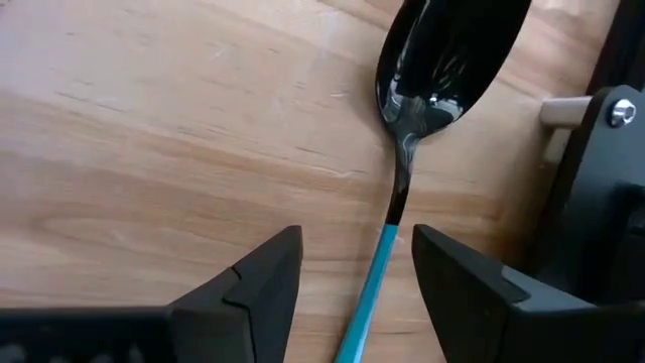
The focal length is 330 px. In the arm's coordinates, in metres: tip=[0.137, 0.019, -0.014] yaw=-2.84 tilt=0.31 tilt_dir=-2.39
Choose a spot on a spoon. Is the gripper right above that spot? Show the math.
Spoon: at (450, 36)
Where the gripper would land: (352, 230)
Error right in the picture ≈ 0.031 m
Error up in the picture ≈ 0.065 m
Picture right, in the arm's axes = (cos(yaw), sin(yaw)) = (cos(-2.84), sin(-2.84)) = (-0.955, -0.297)
Picture up, in the arm's axes = (-sin(yaw), cos(yaw)) = (0.297, -0.955)
Move = error right × picture right + error up × picture up = 0.031 × (-0.955, -0.297) + 0.065 × (0.297, -0.955) = (-0.010, -0.071) m
Goal = tip + move = (0.137, 0.019) + (-0.010, -0.071) = (0.127, -0.052) m
Distance to move = √((-0.010)² + (-0.071)²) = 0.072 m
Lined up (within 0.02 m)? 0.072 ≥ 0.02, so no
